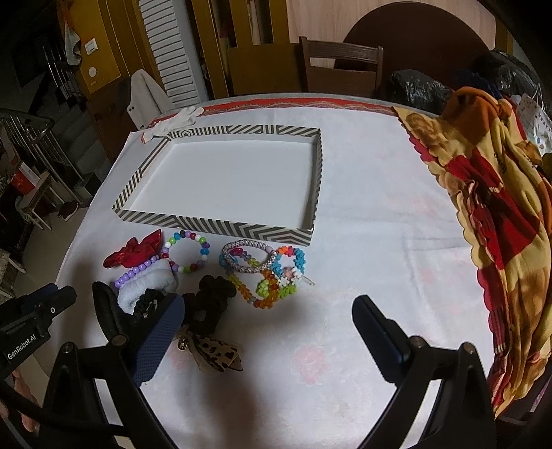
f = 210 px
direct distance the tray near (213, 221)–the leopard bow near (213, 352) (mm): 149
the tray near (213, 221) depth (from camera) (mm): 250
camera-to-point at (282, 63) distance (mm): 720
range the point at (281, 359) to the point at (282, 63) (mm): 1052
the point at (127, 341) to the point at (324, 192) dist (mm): 298
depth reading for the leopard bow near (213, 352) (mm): 171
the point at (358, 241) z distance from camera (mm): 255
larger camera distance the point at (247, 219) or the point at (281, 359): point at (247, 219)
